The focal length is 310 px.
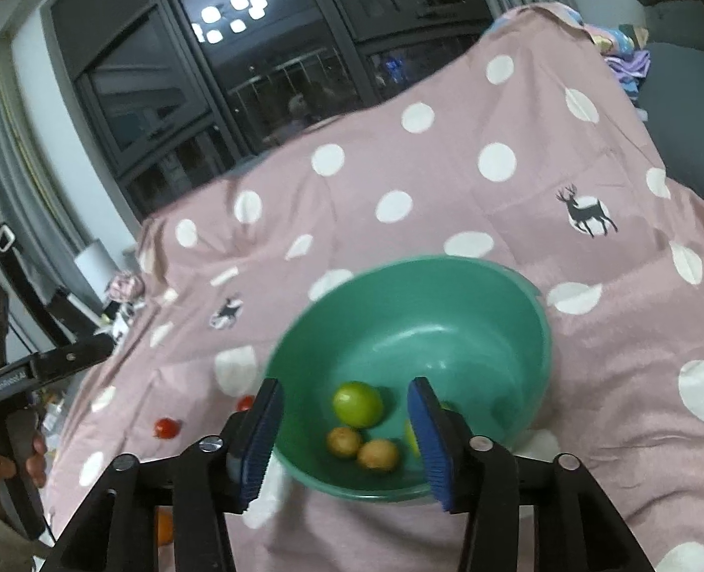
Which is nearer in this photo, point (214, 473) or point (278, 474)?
point (214, 473)

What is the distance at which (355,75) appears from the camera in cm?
99.9

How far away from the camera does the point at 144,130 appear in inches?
41.93

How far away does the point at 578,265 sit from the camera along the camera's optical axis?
0.29 meters

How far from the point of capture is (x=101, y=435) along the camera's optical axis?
1.145 ft

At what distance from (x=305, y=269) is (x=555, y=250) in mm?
384

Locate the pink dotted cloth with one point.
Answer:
(626, 337)

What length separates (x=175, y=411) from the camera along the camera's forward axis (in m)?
0.34

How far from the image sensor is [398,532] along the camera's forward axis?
0.15 metres

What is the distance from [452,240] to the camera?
421 mm

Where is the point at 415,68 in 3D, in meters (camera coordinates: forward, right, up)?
(1.042, 0.264, 0.908)

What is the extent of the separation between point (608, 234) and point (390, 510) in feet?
1.38

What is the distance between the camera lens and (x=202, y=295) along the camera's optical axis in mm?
614

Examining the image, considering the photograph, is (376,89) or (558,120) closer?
(558,120)

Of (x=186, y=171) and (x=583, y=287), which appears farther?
(x=186, y=171)

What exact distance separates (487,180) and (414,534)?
1.633 ft

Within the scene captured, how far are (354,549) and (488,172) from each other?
532 mm

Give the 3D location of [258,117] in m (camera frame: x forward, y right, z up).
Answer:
(1.135, -0.387, 0.715)
